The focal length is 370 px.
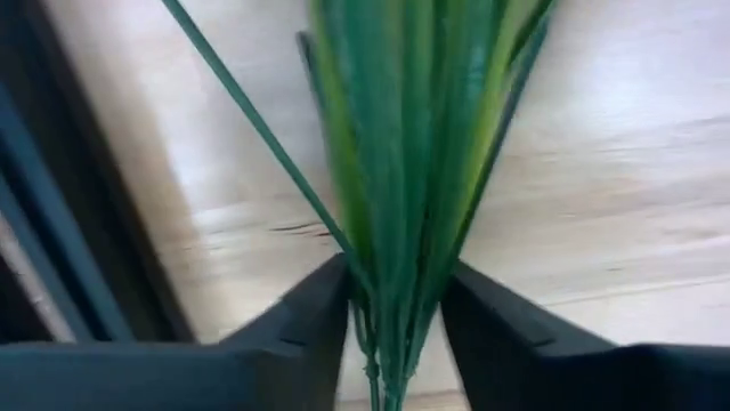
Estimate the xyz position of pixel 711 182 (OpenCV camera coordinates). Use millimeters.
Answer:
(79, -6, 84)

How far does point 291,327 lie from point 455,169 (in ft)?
0.16

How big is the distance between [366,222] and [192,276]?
6.2 centimetres

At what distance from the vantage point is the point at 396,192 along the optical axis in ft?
0.28

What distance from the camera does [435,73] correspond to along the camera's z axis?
0.08 metres

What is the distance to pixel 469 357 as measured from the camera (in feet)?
0.28

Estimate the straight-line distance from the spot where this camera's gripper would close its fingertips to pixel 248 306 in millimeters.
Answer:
49

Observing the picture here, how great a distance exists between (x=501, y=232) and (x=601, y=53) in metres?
0.04

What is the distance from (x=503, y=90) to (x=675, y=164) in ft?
0.14

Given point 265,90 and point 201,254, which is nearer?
point 265,90

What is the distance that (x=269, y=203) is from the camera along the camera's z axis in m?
0.10

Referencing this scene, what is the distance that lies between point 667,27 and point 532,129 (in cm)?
3.1

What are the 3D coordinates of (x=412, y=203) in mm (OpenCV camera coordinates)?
(10, -1, 85)

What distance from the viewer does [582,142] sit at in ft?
0.28

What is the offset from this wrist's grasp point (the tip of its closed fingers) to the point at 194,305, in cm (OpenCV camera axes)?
(-6.5, 1.2, 0.8)

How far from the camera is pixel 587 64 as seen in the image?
76 millimetres

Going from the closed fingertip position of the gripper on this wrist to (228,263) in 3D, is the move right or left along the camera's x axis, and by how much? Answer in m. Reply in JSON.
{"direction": "left", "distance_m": 0.052}

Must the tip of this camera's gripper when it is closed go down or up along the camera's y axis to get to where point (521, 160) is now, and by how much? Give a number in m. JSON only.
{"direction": "up", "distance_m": 0.030}

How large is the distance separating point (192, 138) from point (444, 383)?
104 mm

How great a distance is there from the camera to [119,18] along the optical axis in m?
0.08

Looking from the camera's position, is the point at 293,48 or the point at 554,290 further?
the point at 554,290

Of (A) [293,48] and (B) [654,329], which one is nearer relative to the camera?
(A) [293,48]

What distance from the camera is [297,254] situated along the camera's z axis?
0.344 ft

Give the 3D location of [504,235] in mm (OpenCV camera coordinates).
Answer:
(36, 7, 96)

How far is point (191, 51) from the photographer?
83 millimetres
